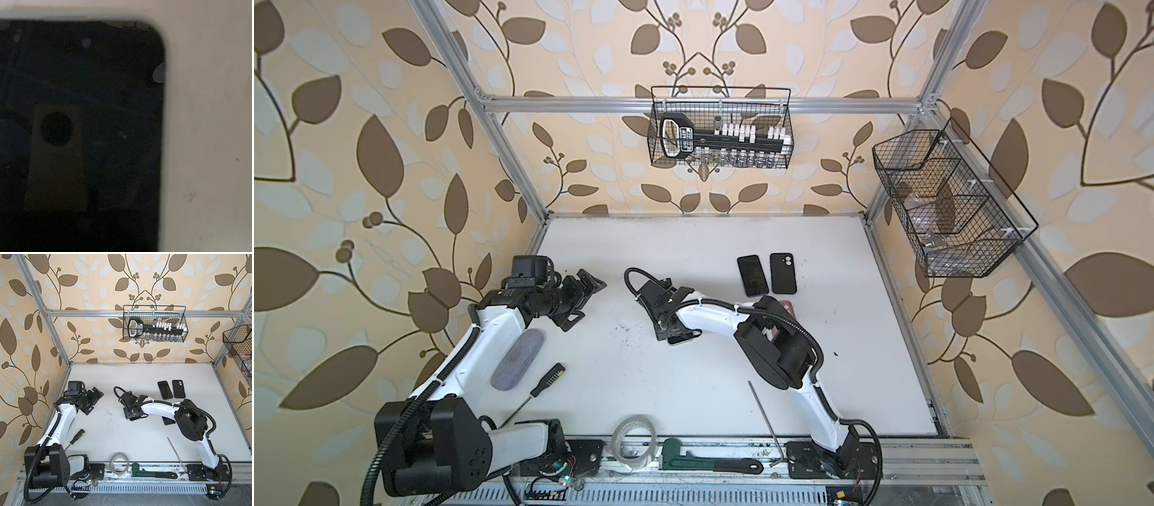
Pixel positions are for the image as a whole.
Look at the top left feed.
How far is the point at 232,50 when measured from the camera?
0.368 feet

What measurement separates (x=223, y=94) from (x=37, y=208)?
0.083m

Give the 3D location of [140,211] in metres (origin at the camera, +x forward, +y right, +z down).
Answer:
(0.098, 0.005, 0.032)

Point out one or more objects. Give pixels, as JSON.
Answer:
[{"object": "phone", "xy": [61, 164]}]

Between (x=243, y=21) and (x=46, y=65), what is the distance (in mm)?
78

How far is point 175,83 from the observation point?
0.105 m

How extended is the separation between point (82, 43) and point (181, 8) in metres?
0.040

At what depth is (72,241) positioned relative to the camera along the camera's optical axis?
0.288ft

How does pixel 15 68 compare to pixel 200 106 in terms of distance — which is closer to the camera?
pixel 15 68

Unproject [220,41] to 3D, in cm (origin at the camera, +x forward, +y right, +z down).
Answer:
(11.1, 3.4, -3.0)

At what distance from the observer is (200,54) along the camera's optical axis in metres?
0.108

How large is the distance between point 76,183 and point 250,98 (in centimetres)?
7.5

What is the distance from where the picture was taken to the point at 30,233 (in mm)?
83

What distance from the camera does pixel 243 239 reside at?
0.370ft

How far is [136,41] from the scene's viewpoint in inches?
3.92

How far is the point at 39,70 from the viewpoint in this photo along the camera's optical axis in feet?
0.285
